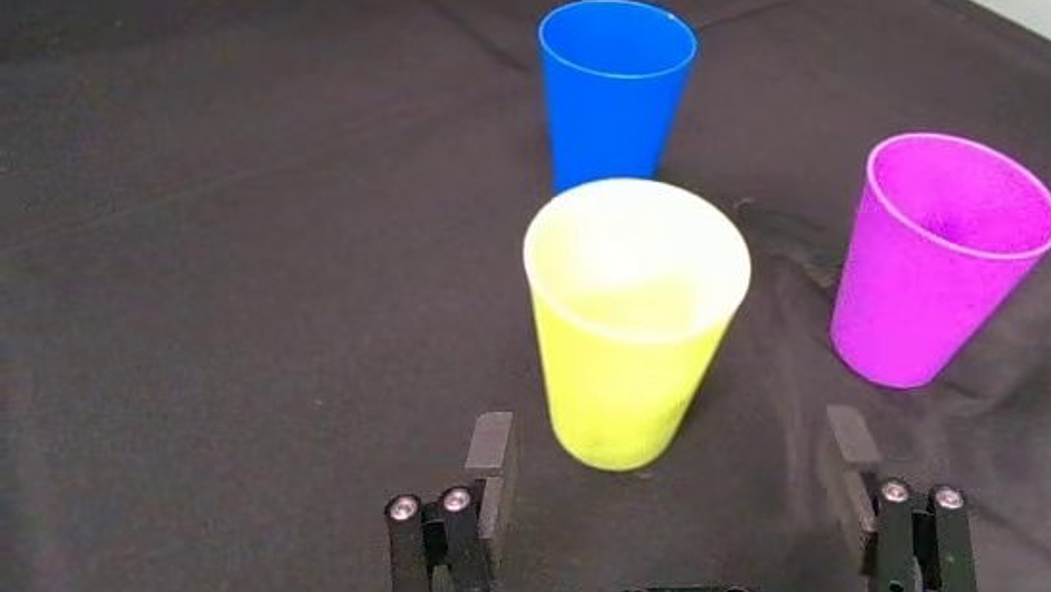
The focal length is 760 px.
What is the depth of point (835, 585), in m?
0.230
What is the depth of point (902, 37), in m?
0.507
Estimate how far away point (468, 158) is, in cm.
36.8
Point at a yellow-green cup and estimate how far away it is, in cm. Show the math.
Position in the image: (636, 263)
Edges: (553, 425), (675, 186)
Size in the image = sqrt((675 - 553)^2 + (425 - 186)^2) = 268 px
Physical size ≈ 8.7 cm
Distance from the camera = focal length * physical size / size in the image = 760 * 8.7 / 268 = 24.7 cm
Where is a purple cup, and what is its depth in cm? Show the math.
Position in the image: (954, 221)
Edges: (833, 341), (1002, 155)
Size in the image = sqrt((1002 - 833)^2 + (341 - 155)^2) = 251 px
Physical size ≈ 9.2 cm
Distance from the camera = focal length * physical size / size in the image = 760 * 9.2 / 251 = 27.9 cm
